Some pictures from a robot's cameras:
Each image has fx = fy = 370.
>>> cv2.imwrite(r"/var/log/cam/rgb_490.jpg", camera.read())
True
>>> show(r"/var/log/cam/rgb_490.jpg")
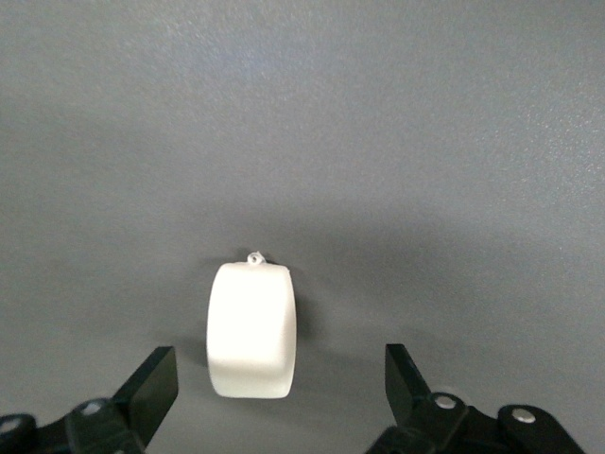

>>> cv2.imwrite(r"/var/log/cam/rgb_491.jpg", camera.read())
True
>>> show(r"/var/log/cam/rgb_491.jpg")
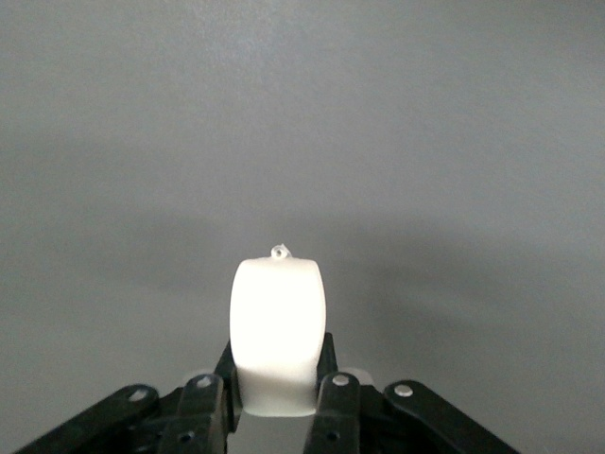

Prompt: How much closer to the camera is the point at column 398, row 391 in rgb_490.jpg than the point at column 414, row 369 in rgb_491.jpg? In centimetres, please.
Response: 18 cm

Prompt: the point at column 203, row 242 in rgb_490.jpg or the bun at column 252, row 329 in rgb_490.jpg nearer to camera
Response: the bun at column 252, row 329 in rgb_490.jpg

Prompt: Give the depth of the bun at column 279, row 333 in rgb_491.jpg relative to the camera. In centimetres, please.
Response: around 13 cm

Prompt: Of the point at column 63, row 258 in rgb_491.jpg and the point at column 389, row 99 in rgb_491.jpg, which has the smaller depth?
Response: the point at column 389, row 99 in rgb_491.jpg

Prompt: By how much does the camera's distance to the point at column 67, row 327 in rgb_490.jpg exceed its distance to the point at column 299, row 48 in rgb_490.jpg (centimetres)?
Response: around 3 cm

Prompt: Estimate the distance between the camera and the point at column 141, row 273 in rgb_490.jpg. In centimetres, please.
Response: around 19 cm

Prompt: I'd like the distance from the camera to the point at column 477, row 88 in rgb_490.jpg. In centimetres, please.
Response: around 16 cm

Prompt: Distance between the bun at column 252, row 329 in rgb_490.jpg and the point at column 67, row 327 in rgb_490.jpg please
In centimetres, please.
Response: around 11 cm

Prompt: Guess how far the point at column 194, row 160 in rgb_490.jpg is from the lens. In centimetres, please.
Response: around 17 cm

